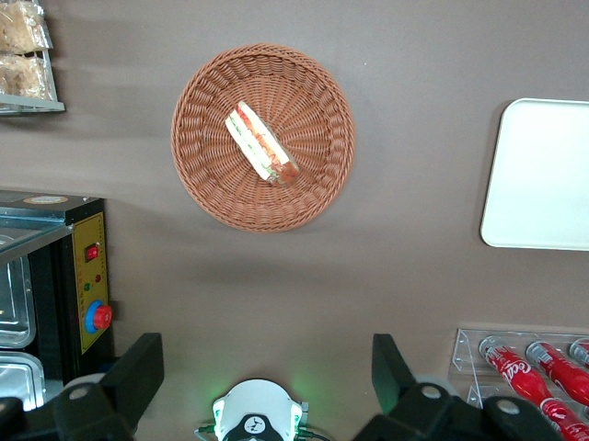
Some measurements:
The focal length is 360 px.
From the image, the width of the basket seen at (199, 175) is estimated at 29.0 centimetres.
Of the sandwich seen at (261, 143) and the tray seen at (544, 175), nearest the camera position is the sandwich.
